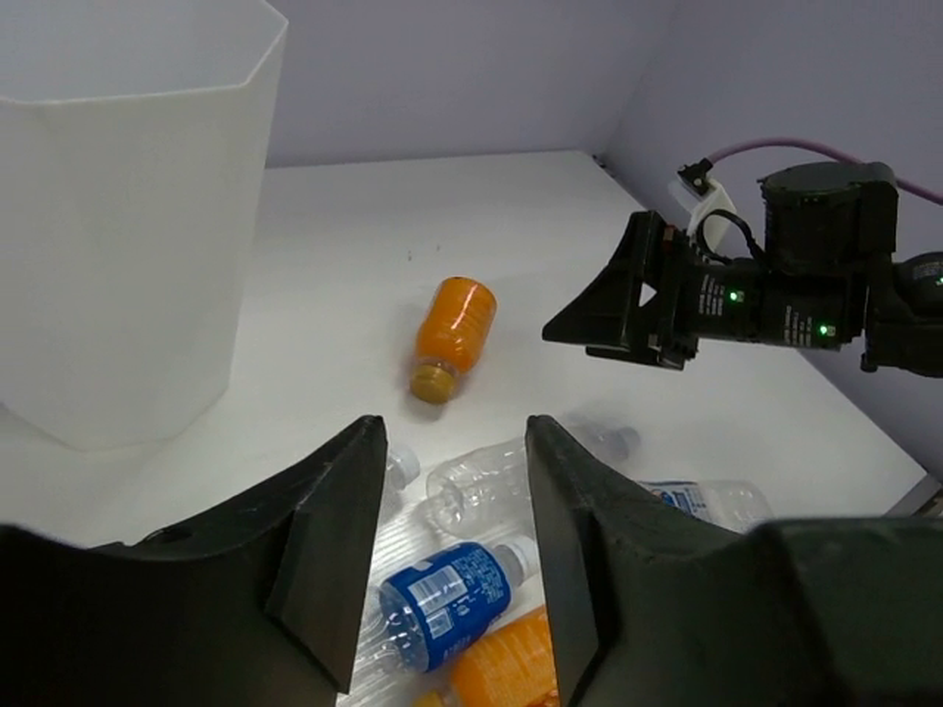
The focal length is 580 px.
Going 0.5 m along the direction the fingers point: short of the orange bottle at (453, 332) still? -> no
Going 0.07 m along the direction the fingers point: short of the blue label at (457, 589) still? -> no
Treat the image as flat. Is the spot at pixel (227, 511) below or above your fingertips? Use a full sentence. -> In the image, the spot at pixel (227, 511) is below the fingertips.
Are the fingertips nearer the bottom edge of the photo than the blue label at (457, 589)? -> No.
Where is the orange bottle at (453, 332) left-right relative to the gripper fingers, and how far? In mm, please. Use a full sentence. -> The off-center distance of the orange bottle at (453, 332) from the gripper centerline is 14 mm left.
